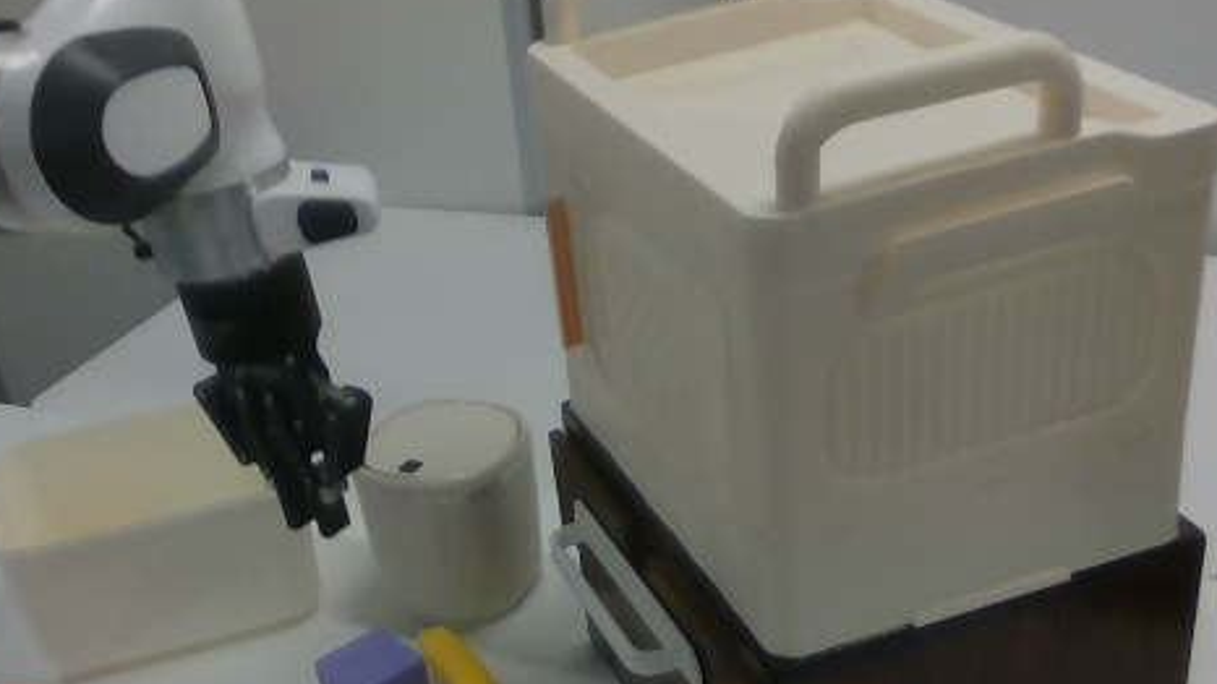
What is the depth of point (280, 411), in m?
0.921
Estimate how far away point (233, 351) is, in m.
0.891
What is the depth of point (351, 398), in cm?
90.5
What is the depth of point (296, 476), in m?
0.984
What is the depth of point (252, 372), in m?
0.930
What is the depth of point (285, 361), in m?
0.907
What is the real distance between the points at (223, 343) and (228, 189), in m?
0.091
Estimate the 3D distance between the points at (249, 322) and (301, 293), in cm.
3.6
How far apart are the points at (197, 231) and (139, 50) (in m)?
0.110
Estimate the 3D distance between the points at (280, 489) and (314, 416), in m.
0.066
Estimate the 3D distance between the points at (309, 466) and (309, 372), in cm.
6.0
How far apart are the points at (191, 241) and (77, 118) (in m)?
0.122
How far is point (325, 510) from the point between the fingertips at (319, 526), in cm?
2.8
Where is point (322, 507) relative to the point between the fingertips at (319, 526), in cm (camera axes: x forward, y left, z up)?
-2.8, -0.5, 1.0
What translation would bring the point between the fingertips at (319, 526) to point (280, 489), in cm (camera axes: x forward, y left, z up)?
-1.3, 2.3, 2.2
